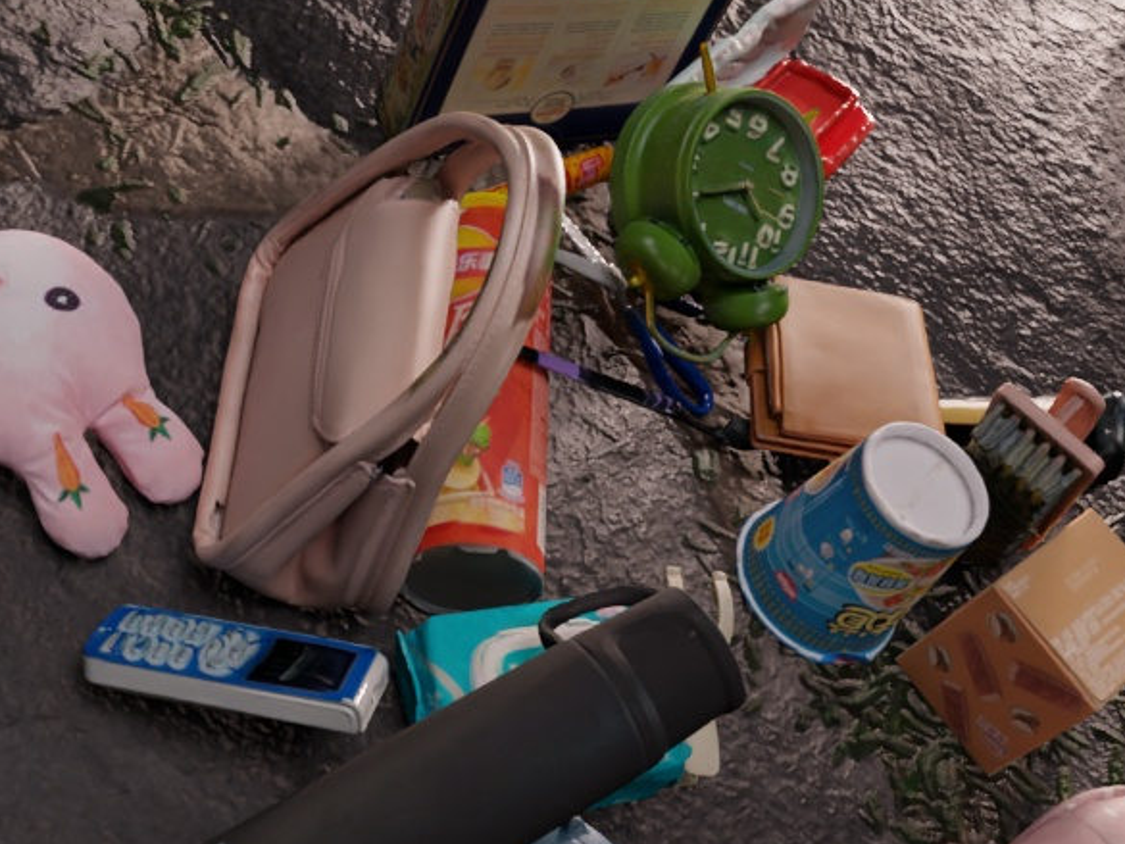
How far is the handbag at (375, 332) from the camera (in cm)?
77.6
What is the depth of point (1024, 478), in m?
0.900
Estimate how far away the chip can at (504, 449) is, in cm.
87.8
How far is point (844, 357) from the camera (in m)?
0.956
